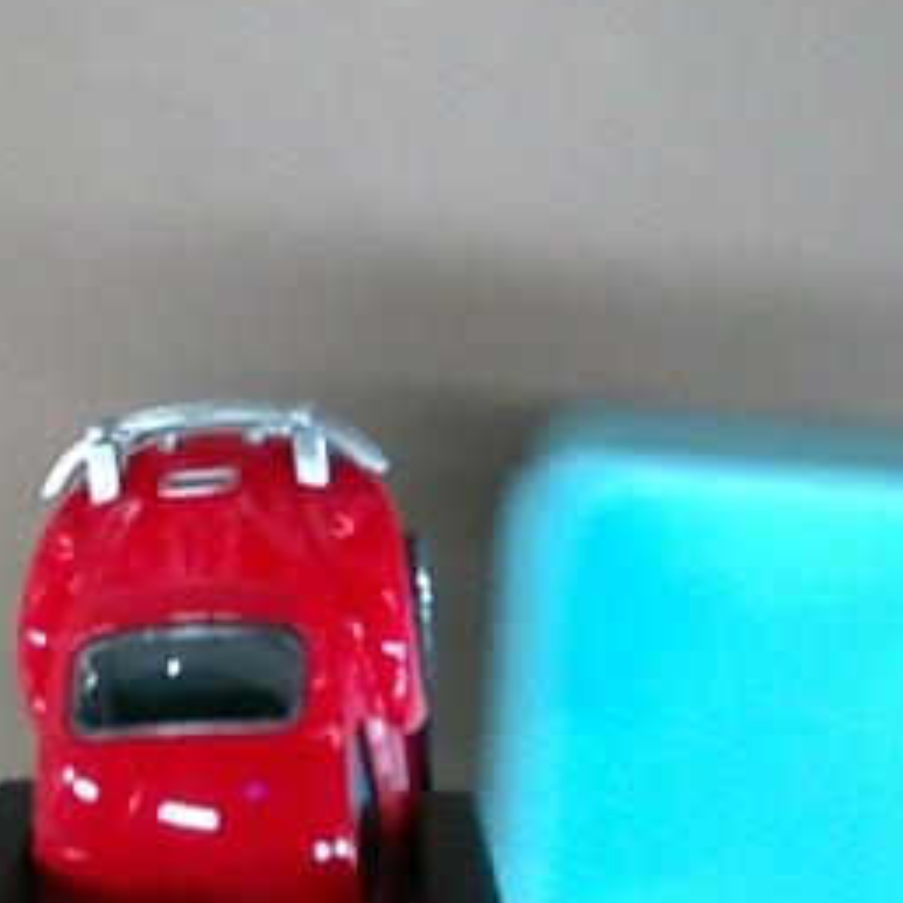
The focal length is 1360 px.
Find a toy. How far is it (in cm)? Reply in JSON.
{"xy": [229, 624], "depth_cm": 13.5}
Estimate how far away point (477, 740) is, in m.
0.33
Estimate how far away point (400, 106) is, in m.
0.30
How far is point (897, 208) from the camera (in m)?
0.30
